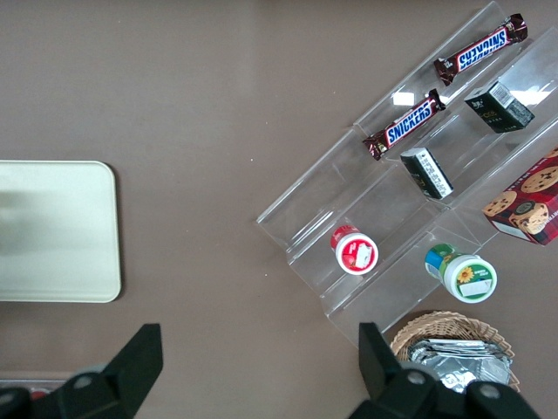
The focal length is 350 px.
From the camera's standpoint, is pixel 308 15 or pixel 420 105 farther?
pixel 308 15

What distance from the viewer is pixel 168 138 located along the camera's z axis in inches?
23.06

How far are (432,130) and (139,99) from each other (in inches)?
19.12

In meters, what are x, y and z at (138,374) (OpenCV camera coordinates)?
(-0.050, 0.057, 0.119)

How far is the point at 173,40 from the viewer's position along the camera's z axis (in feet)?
1.849

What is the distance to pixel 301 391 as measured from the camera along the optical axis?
2.128 ft

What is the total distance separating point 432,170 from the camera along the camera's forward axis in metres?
0.429

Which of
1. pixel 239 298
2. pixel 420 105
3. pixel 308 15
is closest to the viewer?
pixel 420 105

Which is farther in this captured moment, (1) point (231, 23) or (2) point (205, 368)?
(2) point (205, 368)

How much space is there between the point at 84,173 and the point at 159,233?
162mm

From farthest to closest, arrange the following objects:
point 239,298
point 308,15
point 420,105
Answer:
1. point 239,298
2. point 308,15
3. point 420,105

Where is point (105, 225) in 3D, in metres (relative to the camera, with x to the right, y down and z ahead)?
(-0.312, 0.033, 0.607)

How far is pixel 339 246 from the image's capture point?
417 mm

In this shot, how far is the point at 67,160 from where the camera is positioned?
23.39 inches

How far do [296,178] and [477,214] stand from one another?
0.929 ft

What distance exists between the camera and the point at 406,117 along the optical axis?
50.0 centimetres

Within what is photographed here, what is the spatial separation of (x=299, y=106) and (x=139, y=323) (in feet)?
1.653

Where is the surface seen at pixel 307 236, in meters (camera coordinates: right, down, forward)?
(0.039, 0.052, 0.596)

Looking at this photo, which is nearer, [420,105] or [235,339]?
[420,105]

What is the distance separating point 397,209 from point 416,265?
4.32 inches

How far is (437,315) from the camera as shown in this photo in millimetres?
599

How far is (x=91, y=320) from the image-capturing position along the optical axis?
63.8cm

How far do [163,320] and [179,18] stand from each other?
0.527 metres
